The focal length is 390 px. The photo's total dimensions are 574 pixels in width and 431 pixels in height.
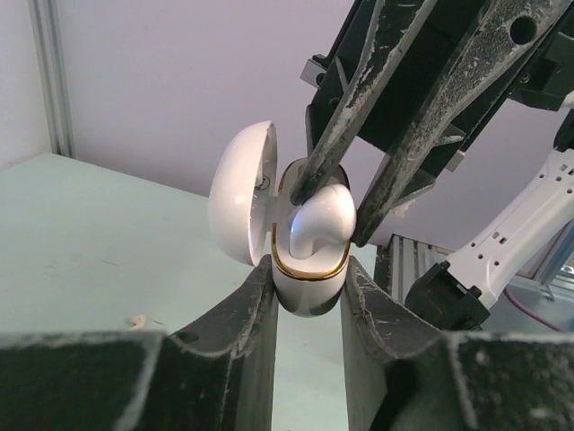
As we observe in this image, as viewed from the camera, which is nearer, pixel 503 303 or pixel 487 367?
pixel 487 367

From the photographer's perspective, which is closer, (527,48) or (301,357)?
(527,48)

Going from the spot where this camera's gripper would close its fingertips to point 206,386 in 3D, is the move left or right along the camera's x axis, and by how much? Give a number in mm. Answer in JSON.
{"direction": "left", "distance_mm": 21}

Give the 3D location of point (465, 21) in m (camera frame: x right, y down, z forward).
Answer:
(0.063, -0.068, 0.130)

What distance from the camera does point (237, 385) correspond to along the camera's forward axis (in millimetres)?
62

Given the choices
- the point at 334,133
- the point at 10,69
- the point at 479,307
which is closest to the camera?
the point at 334,133

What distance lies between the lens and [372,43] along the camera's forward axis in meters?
0.106

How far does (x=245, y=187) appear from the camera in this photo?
10.1cm

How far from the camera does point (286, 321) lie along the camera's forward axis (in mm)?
540

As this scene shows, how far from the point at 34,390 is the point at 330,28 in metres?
0.679

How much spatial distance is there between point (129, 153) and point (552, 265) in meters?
0.887

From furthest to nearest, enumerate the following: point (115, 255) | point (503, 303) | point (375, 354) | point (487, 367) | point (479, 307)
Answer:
point (503, 303) > point (115, 255) > point (479, 307) > point (375, 354) > point (487, 367)

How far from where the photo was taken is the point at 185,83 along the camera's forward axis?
735 millimetres

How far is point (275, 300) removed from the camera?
119 millimetres

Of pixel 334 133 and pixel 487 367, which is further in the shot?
pixel 334 133

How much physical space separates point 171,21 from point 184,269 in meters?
0.432

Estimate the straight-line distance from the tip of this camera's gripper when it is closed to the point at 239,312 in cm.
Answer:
6.1

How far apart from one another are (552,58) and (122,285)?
544 millimetres

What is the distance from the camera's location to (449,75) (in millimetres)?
105

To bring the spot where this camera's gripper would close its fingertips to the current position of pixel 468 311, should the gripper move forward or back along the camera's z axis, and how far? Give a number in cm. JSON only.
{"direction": "forward", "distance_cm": 25.1}

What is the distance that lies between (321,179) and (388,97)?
70 mm

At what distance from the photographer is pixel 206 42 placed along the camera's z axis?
689 millimetres

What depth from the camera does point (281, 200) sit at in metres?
0.116

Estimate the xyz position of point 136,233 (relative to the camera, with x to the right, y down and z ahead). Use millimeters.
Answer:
(-244, 29, 652)

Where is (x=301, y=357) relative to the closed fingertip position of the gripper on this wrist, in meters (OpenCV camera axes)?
(0.009, 0.164, 0.344)

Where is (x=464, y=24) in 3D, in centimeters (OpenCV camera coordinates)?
(6.3, -6.8, 13.1)

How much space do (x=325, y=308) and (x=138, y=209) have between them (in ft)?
2.151
